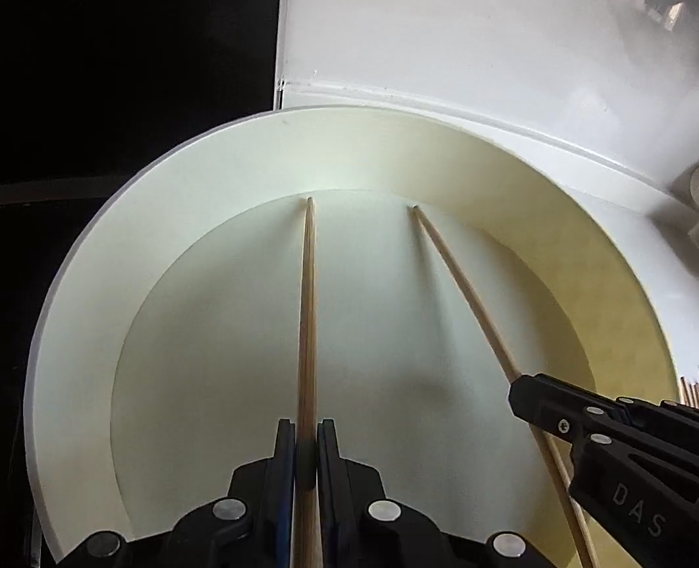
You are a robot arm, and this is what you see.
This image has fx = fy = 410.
Question: the camera and point (369, 503) more than 3 cm apart?
Answer: Yep

Question: Can you tell how far point (560, 90) is from the camera (cm)? Reply in plain English.
Answer: 28.8 cm from the camera.

Question: Estimate depth: point (70, 497). In cm, please. Reply in plain English.
Answer: I'd say 9.5 cm.

